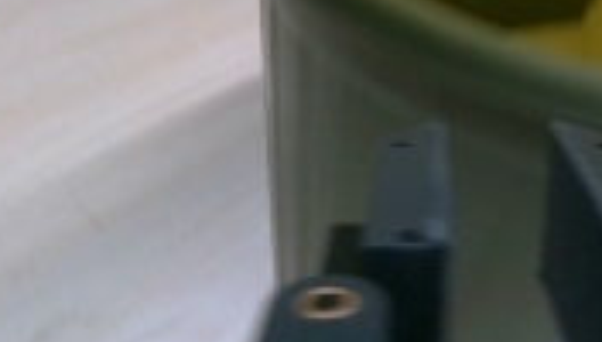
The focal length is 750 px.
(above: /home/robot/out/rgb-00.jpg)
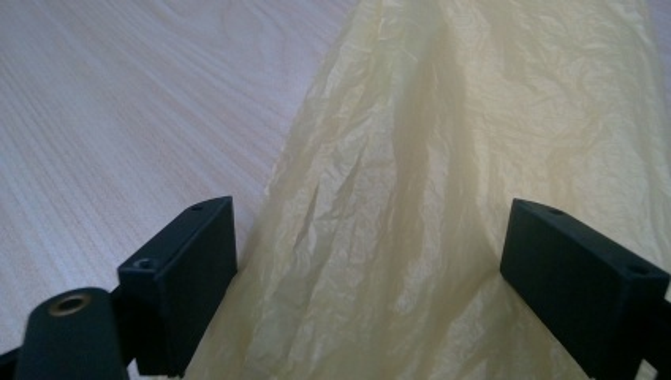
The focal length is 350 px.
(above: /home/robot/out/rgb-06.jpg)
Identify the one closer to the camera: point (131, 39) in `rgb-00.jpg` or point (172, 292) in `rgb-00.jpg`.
point (172, 292) in `rgb-00.jpg`
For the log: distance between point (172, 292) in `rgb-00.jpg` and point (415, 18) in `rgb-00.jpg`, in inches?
8.7
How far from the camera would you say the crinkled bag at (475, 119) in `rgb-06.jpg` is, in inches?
4.6
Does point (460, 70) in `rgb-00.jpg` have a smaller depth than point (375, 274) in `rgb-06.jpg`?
No
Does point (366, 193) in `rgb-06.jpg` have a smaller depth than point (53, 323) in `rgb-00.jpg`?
Yes
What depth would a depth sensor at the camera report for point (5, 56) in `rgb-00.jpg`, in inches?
17.7
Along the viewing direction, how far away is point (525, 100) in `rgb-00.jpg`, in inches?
5.7
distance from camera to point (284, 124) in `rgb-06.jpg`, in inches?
5.0
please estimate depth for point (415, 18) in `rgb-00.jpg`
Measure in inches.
5.8
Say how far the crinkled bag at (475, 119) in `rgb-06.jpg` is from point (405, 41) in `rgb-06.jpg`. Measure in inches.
1.8
